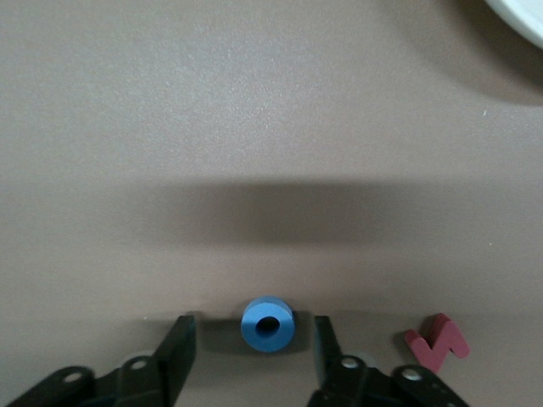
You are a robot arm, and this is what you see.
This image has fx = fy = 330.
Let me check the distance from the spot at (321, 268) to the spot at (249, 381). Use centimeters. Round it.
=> 7
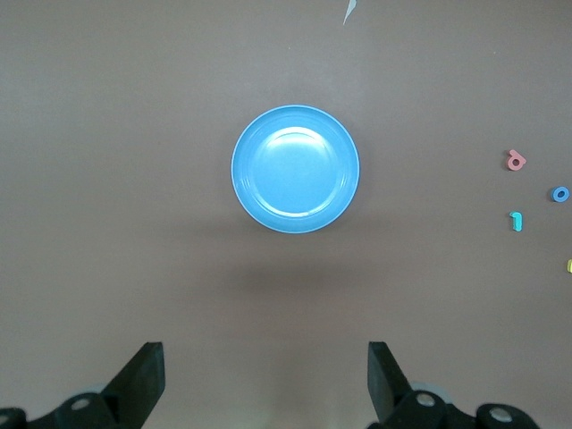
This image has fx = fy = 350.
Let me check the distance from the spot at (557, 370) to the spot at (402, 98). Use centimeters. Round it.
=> 56
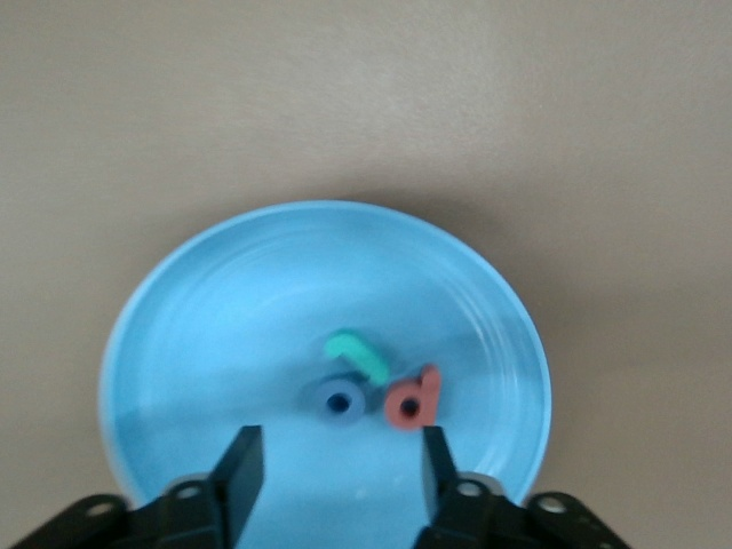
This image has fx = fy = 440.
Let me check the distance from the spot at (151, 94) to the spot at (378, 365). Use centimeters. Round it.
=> 15
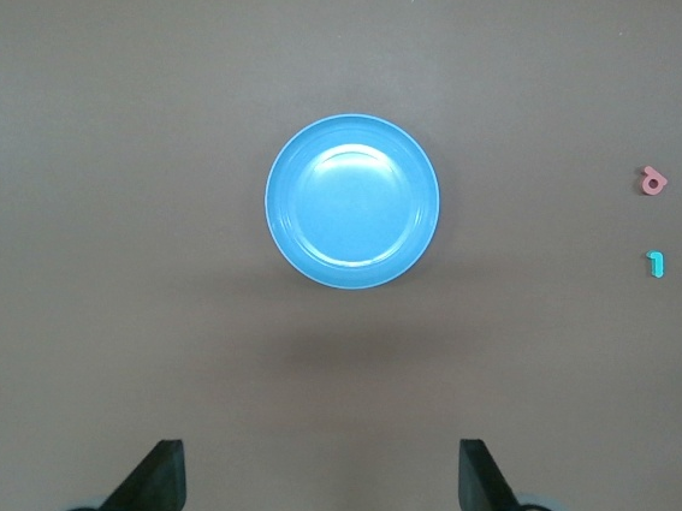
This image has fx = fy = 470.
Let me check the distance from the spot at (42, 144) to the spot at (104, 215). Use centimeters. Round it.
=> 10
